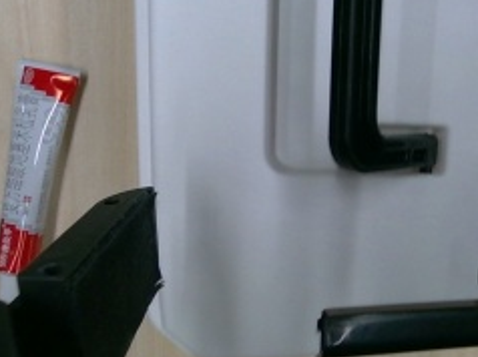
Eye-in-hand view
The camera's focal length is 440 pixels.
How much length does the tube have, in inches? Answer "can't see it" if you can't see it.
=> 4.7
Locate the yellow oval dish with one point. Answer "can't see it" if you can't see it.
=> can't see it
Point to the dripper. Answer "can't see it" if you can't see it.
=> can't see it
